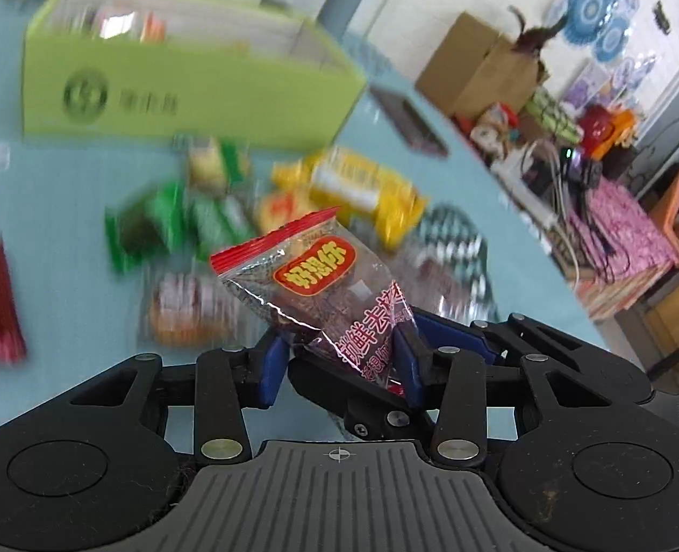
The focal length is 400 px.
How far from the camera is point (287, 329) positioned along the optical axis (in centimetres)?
13.6

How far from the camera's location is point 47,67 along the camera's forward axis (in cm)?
19.1

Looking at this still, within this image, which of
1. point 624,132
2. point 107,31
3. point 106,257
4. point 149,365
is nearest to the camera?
point 149,365

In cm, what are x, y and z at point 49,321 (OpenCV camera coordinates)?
(-15.6, 2.9, 17.4)

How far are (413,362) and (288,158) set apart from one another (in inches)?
11.18

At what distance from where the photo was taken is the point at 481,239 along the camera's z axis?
42.7 cm

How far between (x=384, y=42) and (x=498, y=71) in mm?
293

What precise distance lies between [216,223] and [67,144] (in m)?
0.149

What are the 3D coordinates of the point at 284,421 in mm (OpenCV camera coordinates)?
(-30, 80, 208)

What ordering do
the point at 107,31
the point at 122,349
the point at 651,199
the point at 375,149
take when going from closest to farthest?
the point at 122,349, the point at 107,31, the point at 375,149, the point at 651,199

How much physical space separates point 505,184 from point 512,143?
0.150 meters

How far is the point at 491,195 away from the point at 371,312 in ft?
1.454

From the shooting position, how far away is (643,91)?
4.517 feet

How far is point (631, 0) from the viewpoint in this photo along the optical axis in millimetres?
889

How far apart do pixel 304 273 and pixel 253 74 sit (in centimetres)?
20.0

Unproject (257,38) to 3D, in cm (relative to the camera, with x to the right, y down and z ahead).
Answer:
(-9.5, -26.8, 39.2)

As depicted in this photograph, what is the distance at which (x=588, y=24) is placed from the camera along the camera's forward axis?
3.127 feet

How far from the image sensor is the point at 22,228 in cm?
19.2

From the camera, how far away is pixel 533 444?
0.061 metres

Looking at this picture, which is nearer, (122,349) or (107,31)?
(122,349)

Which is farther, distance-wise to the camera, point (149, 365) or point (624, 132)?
point (624, 132)

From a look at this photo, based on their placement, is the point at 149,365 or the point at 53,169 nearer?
the point at 149,365

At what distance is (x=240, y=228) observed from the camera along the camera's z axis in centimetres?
24.4
